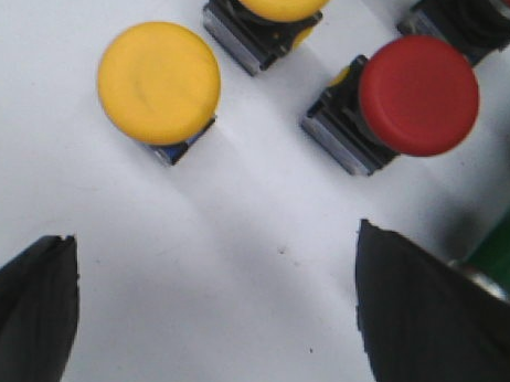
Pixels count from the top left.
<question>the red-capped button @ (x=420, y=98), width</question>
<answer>3.8 cm</answer>
